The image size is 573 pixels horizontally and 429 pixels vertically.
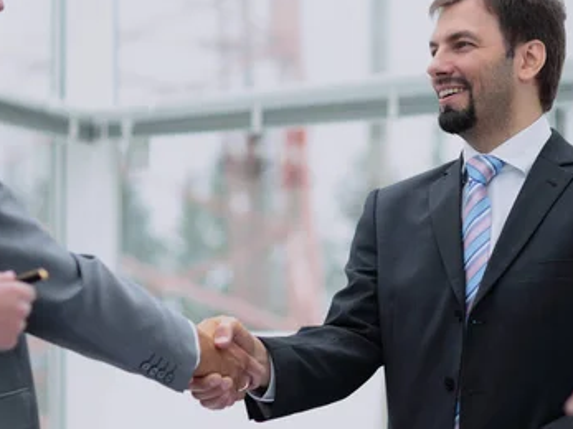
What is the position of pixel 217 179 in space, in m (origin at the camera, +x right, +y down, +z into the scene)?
(-0.30, -0.15, 5.36)

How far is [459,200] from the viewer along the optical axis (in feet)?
8.74

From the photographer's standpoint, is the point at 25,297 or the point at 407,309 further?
the point at 407,309

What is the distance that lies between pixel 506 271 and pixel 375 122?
2542mm

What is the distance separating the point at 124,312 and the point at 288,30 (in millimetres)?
2964

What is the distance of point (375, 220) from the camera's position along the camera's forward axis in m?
2.82

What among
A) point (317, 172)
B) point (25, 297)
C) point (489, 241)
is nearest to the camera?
point (25, 297)

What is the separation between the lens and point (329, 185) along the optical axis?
16.7 ft

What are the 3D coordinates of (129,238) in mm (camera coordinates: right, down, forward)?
(-695, 106, 5542)

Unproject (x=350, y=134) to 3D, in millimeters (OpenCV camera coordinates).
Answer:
(262, -326, 5047)

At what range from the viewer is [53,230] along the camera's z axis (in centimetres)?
542

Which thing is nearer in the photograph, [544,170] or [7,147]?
[544,170]

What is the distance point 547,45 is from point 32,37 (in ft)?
9.97

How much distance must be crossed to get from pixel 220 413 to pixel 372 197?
2.38m

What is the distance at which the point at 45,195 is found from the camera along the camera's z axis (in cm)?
544

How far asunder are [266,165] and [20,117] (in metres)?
1.03

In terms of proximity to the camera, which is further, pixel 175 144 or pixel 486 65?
pixel 175 144

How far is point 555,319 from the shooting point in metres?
2.43

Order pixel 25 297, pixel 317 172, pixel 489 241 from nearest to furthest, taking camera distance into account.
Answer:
pixel 25 297 → pixel 489 241 → pixel 317 172

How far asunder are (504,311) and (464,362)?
129 mm

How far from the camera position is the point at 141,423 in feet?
17.2

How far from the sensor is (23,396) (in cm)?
220

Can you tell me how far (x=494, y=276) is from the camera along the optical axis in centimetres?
247
